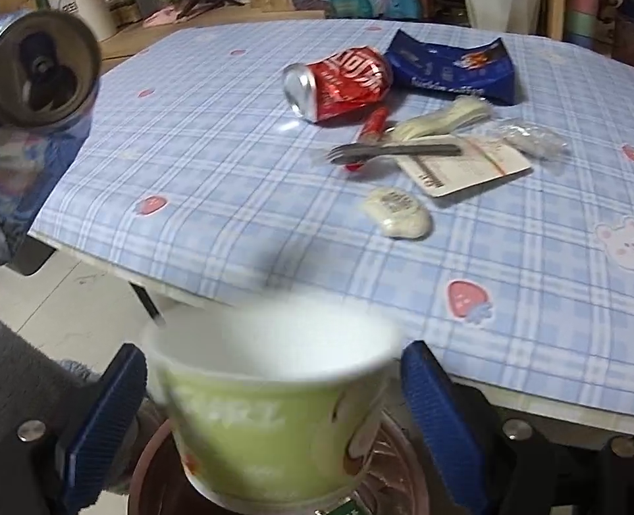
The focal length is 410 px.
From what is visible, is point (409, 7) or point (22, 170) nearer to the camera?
point (22, 170)

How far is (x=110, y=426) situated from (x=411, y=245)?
217 millimetres

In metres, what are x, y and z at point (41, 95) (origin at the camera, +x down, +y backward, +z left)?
(-0.066, -0.128, 0.111)

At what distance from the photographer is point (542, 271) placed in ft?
0.77

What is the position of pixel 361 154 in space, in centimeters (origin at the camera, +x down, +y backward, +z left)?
(-7.7, -30.0, -3.4)

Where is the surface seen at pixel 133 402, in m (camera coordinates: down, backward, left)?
(0.040, -0.097, 0.049)

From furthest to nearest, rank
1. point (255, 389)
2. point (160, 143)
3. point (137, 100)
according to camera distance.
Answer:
point (137, 100)
point (160, 143)
point (255, 389)

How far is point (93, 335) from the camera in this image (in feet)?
2.76

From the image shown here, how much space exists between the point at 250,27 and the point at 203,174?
1.646 ft

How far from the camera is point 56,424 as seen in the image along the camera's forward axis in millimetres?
69

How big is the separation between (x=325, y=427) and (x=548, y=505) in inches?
2.44

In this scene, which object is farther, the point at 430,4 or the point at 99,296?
the point at 99,296

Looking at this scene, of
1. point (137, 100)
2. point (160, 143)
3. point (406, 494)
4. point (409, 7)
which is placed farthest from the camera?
point (409, 7)

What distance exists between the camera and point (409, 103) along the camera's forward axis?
1.294ft

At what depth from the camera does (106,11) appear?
3.382ft

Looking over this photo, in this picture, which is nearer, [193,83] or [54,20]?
[54,20]

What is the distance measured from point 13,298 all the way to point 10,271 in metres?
0.14

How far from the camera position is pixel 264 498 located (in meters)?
0.10

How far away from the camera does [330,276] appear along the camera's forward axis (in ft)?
0.83

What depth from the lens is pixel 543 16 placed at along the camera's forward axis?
1.817 ft

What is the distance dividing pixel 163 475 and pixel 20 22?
0.39m

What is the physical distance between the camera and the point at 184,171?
35.4cm

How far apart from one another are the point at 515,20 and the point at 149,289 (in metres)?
0.70
